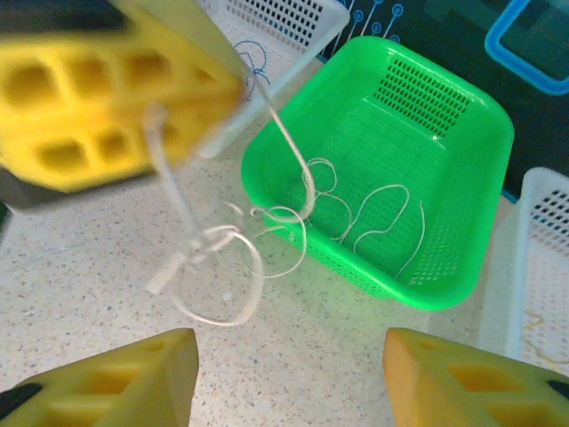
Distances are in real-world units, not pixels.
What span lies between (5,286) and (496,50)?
64.9 centimetres

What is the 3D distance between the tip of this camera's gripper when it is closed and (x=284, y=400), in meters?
0.28

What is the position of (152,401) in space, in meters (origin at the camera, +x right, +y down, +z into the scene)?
(-0.026, 0.035, 0.066)

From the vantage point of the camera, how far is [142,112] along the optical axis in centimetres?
8.5

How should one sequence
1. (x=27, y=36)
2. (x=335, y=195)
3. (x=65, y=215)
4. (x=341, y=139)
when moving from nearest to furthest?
(x=27, y=36)
(x=65, y=215)
(x=335, y=195)
(x=341, y=139)

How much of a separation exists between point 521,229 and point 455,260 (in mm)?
84

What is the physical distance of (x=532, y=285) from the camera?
46.9 centimetres

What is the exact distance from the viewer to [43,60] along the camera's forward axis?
6.7cm

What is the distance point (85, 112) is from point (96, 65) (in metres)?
0.01

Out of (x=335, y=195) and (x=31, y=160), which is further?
(x=335, y=195)

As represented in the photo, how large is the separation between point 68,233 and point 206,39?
1.186ft

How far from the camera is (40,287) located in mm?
339

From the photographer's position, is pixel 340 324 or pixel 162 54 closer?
pixel 162 54

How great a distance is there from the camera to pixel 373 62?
529 millimetres

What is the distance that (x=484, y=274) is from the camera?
0.46 m

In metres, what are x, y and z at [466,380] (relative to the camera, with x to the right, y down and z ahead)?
(0.038, 0.034, 0.072)

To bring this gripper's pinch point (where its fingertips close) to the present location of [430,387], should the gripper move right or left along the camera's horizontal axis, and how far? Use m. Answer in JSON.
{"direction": "right", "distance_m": 0.026}

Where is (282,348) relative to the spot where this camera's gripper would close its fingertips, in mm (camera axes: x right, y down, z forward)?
(-5, 102, 269)

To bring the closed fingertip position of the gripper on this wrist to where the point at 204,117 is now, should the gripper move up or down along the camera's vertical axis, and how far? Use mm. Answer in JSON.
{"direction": "up", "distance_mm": 62}

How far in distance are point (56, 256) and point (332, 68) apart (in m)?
0.40

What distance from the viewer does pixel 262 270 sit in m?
0.40

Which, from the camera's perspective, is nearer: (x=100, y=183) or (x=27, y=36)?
(x=27, y=36)

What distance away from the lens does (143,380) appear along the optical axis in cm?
6.6

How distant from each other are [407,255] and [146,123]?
41.2 cm

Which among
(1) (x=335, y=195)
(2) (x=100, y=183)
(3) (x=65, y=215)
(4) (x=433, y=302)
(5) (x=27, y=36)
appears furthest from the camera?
(1) (x=335, y=195)

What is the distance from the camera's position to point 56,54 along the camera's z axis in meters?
0.07

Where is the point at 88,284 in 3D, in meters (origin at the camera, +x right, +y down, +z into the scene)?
(-0.200, 0.068, 0.351)
